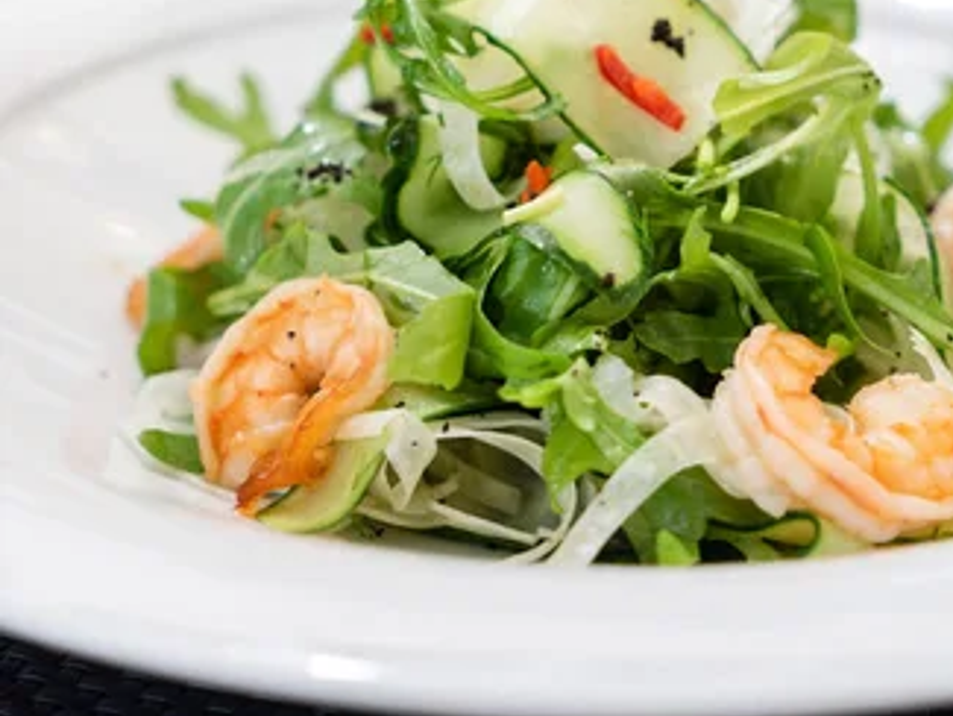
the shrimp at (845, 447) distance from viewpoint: 533 millimetres
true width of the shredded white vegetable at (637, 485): 6 millimetres
